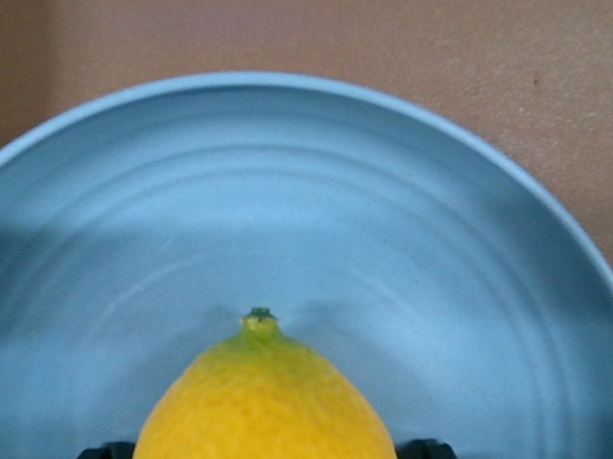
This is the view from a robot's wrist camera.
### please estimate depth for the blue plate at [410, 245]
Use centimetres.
13.3 centimetres

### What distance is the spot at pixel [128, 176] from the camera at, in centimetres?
12.9 centimetres

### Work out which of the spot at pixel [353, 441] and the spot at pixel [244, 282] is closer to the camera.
the spot at pixel [353, 441]

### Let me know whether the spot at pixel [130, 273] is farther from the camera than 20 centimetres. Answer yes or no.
no

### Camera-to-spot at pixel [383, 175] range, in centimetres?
12.8 centimetres

